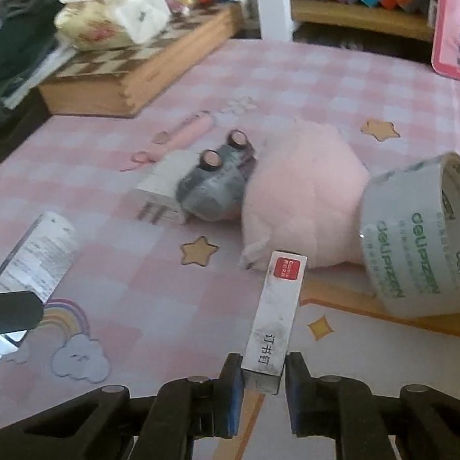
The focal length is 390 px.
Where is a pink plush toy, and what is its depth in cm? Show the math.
Location: (307, 181)
Edge pixels: (246, 192), (360, 200)
Apparent size = sqrt((360 - 246)^2 + (200 - 192)^2) = 114 px
Real size: about 6.2 cm
Depth = focal length * real size / apparent size = 390 * 6.2 / 114 = 21.2 cm
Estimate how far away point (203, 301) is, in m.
0.237
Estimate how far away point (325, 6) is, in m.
0.463
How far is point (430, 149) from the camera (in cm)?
30.8
